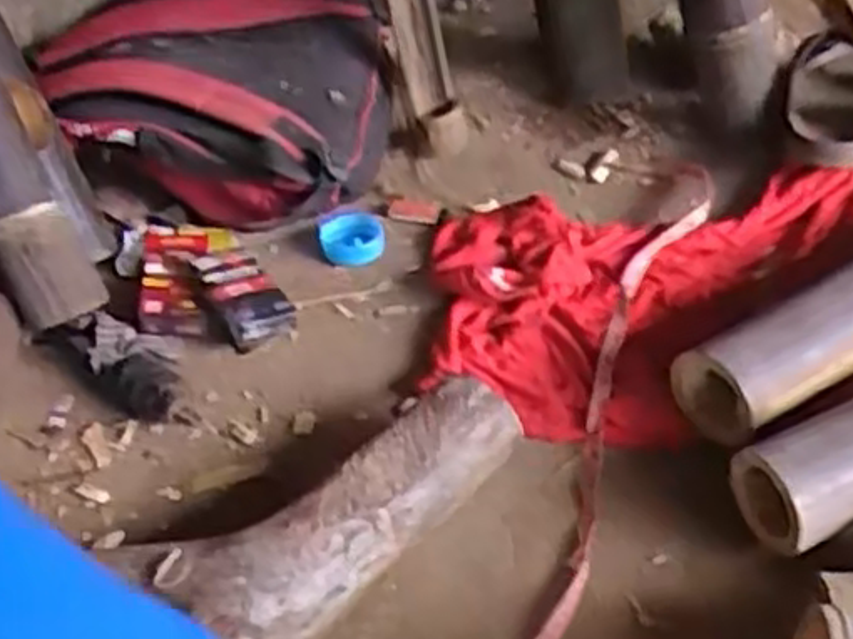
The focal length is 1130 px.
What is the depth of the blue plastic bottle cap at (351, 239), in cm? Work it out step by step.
Edges: (317, 239), (386, 239)
True size ~ 6.6 cm
Size in the image = 386 - 317 = 69 px
Distance from the camera = focal length * true size / size in the image = 1130 * 6.6 / 69 = 108.1 cm
